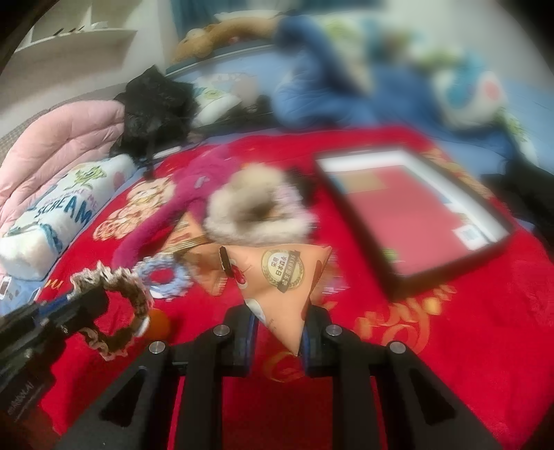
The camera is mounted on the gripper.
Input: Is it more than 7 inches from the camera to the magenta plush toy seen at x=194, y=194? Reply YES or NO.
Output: YES
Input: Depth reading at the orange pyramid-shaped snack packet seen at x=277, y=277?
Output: 3.7 inches
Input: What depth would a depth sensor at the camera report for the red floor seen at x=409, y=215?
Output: 9.7 inches
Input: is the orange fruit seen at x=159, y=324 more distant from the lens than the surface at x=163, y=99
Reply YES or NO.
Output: NO
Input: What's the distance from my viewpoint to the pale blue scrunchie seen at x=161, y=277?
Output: 8.8 inches
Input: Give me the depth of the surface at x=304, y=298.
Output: 3.5 inches
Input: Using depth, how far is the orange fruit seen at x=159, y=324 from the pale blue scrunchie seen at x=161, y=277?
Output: 3.1 inches
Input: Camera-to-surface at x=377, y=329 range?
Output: 5.8 inches
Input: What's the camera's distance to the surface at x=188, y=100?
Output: 37.6 inches
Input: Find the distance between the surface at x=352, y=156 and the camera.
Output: 15.3 inches
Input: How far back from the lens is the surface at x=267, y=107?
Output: 37.6 inches
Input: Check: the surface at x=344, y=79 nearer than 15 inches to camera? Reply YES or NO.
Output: NO
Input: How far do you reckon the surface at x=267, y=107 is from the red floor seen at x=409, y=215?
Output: 38.3 inches
